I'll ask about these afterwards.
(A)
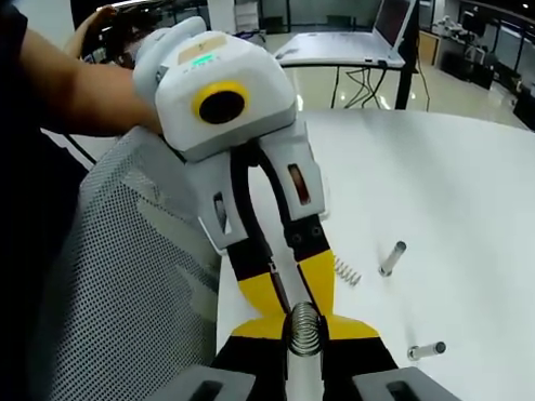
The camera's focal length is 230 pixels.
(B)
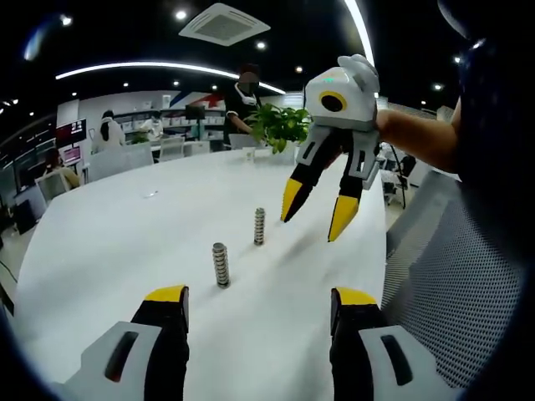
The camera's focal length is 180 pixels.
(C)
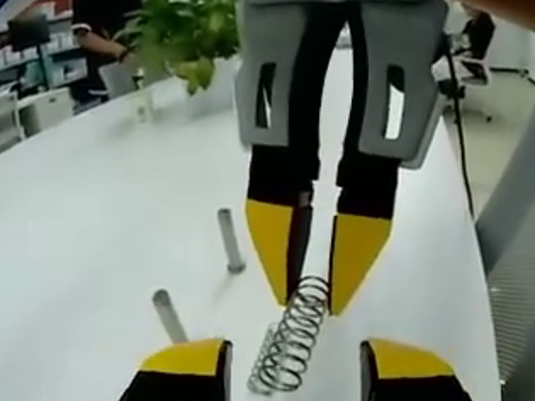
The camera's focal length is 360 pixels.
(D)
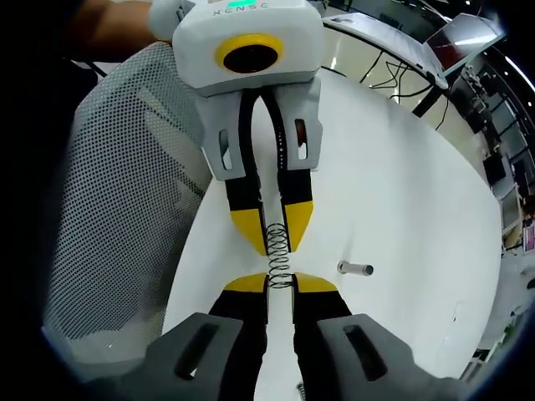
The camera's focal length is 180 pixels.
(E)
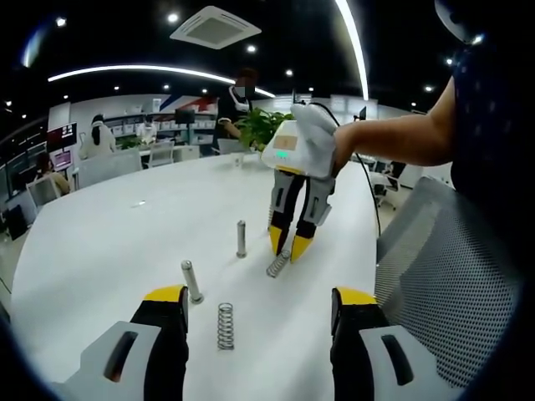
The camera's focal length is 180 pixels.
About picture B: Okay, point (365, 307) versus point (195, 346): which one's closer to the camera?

point (365, 307)

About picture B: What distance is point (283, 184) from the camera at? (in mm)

approx. 581 mm

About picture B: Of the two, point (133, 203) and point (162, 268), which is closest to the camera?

point (162, 268)

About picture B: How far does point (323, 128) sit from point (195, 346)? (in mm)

approx. 279 mm

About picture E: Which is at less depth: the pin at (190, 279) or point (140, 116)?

the pin at (190, 279)

